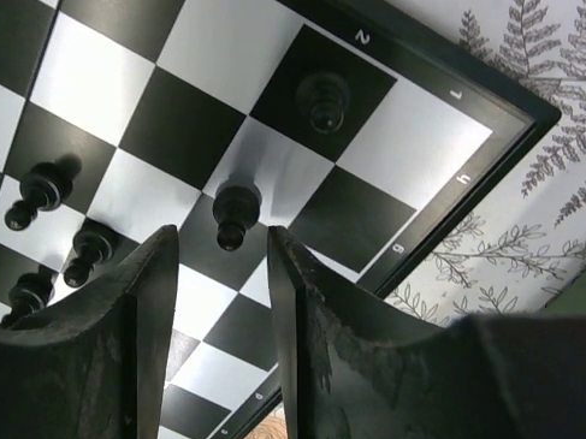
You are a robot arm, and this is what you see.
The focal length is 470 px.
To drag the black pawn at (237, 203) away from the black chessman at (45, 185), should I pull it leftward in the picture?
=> no
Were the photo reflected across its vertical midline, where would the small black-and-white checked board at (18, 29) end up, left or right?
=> right
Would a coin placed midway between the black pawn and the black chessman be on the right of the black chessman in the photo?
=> yes
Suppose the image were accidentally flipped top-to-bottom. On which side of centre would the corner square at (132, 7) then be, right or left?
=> left
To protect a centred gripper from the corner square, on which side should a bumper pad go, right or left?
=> left
